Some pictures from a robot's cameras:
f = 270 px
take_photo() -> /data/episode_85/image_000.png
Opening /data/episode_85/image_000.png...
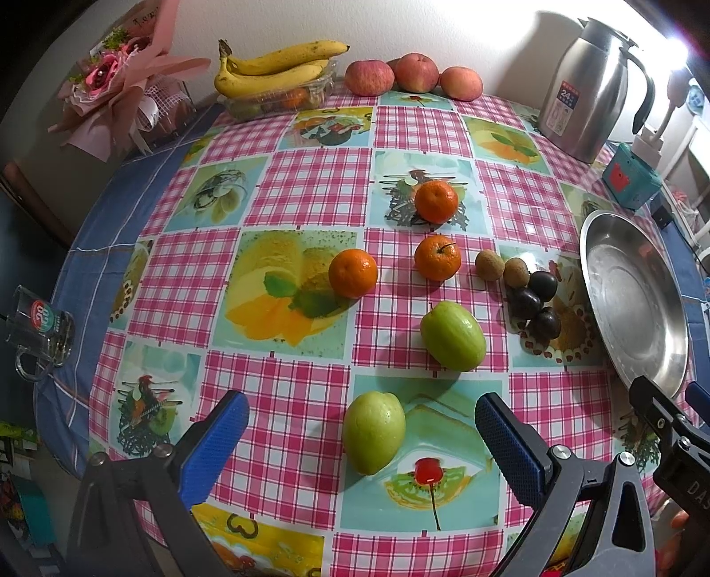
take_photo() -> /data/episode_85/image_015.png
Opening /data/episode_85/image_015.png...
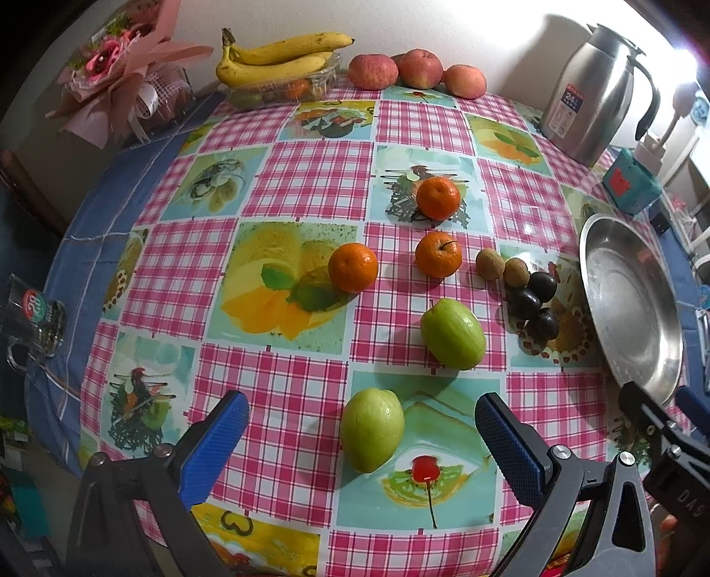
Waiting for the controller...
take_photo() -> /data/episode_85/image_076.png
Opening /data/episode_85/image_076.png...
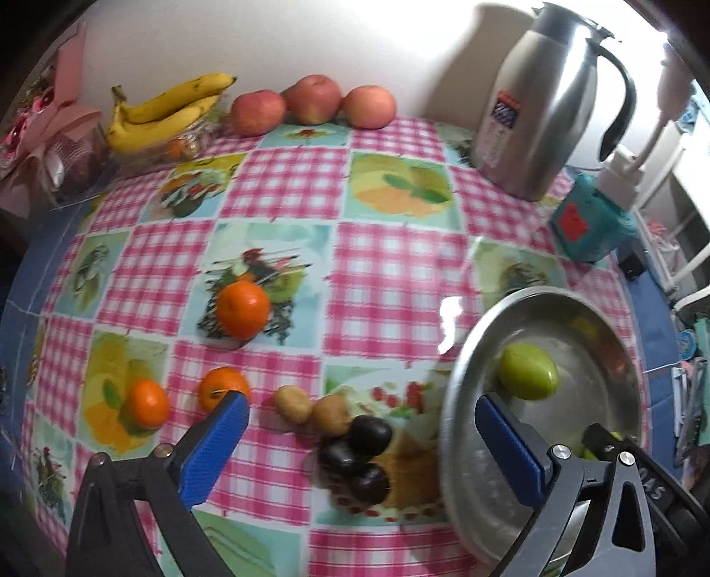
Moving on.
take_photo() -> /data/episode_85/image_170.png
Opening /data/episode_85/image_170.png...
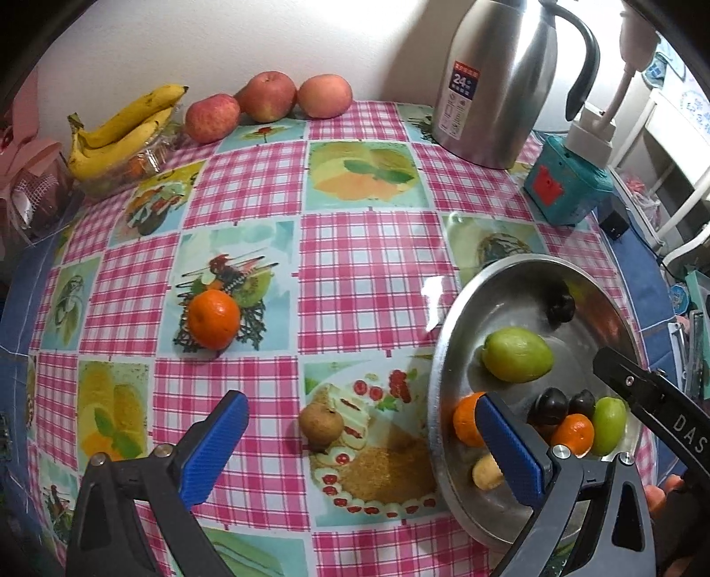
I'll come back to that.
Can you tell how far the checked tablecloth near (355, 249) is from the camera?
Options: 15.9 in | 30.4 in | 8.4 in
8.4 in
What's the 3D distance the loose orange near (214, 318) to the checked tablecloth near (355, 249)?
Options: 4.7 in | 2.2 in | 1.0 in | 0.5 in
4.7 in
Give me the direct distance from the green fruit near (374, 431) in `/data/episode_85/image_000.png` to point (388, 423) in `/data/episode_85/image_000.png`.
0.4 in
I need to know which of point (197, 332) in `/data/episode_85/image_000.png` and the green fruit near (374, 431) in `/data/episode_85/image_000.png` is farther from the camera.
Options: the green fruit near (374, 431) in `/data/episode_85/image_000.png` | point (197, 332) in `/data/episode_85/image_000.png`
point (197, 332) in `/data/episode_85/image_000.png`
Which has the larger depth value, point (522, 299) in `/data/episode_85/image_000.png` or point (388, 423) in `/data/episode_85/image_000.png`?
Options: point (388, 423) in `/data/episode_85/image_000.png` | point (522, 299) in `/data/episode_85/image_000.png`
point (522, 299) in `/data/episode_85/image_000.png`
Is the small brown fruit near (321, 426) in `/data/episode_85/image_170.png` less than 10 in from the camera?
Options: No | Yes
Yes
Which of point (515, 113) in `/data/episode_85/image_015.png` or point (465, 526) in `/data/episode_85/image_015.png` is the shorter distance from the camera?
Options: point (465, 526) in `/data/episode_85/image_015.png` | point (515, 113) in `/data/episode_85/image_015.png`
point (465, 526) in `/data/episode_85/image_015.png`
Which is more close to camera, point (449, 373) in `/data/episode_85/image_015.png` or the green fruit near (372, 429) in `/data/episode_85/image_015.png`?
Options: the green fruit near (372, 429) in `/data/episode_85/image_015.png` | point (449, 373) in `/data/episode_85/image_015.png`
the green fruit near (372, 429) in `/data/episode_85/image_015.png`
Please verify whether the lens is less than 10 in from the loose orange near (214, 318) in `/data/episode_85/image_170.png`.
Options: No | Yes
Yes
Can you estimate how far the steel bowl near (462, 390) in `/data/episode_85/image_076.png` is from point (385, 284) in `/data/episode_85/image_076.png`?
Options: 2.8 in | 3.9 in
3.9 in
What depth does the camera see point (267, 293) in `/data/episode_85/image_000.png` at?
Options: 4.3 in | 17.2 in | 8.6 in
8.6 in
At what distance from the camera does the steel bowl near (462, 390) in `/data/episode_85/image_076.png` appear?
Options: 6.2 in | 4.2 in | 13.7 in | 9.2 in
6.2 in
